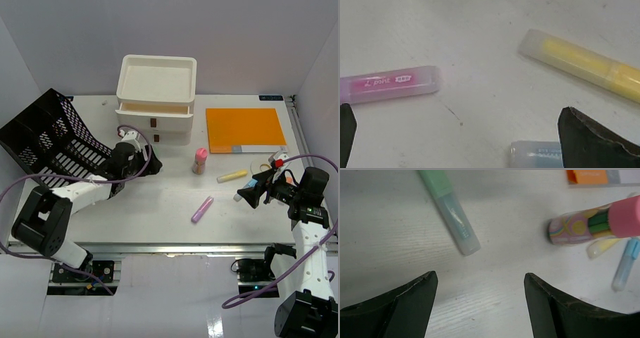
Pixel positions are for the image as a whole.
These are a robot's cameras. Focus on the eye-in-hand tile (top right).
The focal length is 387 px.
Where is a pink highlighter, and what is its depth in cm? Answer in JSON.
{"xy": [367, 88], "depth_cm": 31.5}
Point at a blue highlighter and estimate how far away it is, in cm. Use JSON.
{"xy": [551, 156], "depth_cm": 28.2}
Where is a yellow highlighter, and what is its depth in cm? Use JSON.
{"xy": [595, 68], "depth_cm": 29.5}
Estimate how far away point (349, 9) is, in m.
0.366
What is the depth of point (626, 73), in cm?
28.9
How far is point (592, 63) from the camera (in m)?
0.298
